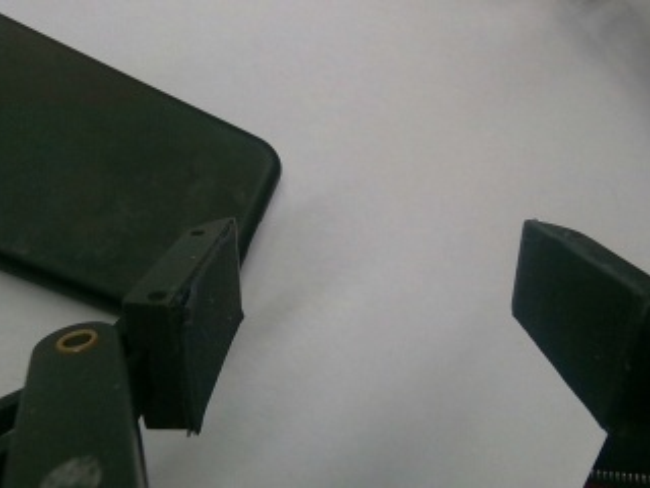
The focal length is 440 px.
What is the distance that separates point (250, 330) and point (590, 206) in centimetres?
19.5

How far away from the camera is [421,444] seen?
150 mm

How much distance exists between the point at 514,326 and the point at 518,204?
0.211 ft

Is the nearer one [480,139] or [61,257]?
[61,257]

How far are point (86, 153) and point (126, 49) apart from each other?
0.190ft

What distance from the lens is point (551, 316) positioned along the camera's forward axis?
0.089 metres

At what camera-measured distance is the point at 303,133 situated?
0.608ft

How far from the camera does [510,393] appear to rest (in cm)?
17.0

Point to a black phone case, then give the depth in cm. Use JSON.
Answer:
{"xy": [55, 192], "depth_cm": 13.1}

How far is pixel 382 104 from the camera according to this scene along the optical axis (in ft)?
0.686

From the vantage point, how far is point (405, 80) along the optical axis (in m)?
0.221

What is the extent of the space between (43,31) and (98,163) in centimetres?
6.6

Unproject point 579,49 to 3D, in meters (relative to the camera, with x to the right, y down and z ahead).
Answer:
(0.174, -0.133, 0.296)

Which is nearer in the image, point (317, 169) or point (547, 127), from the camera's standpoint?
point (317, 169)

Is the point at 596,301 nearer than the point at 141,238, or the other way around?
the point at 596,301

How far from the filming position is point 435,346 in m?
0.167

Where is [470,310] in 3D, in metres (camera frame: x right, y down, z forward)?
(0.059, 0.027, 0.179)

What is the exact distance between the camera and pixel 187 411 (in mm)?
74
